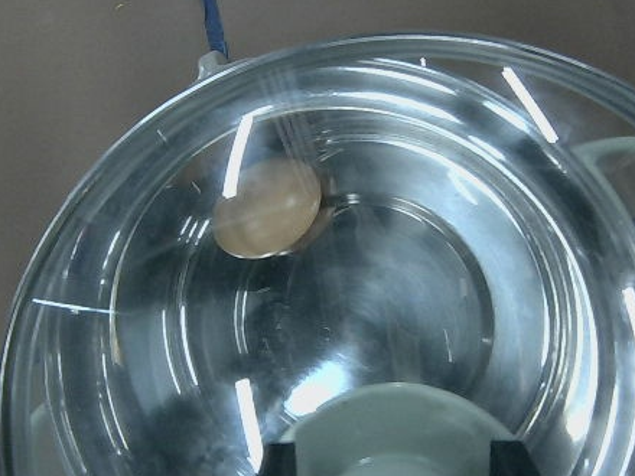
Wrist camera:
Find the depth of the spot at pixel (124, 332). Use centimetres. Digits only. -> 27.7
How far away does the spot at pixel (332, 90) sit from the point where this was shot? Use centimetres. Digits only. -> 24.1
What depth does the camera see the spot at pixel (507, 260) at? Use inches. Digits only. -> 11.5
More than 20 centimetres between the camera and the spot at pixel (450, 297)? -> Yes.
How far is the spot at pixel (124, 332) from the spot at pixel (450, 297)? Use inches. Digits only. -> 5.8
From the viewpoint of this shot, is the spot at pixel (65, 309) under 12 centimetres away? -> No.
